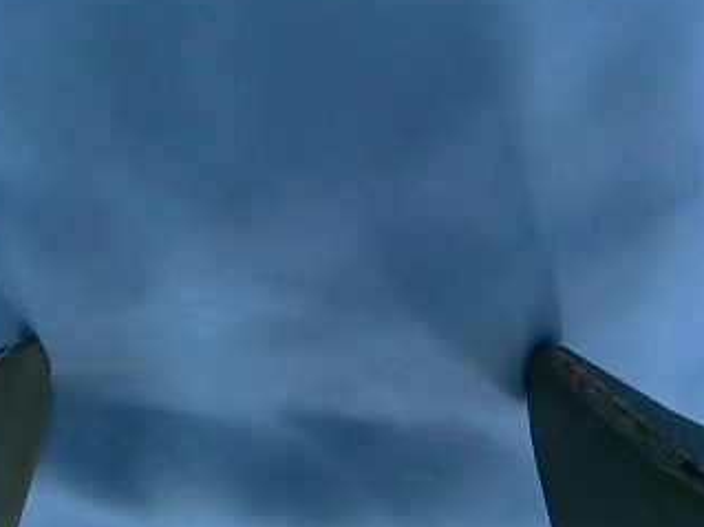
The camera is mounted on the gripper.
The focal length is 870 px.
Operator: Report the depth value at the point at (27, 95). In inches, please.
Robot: About 5.1 inches
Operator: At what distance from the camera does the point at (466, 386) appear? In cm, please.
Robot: About 15.8 centimetres
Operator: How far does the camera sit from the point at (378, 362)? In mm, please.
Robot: About 156 millimetres
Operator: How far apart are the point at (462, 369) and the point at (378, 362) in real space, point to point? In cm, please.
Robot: About 1.5 centimetres
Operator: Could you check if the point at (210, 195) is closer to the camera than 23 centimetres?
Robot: Yes
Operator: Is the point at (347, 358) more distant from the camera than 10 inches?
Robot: No
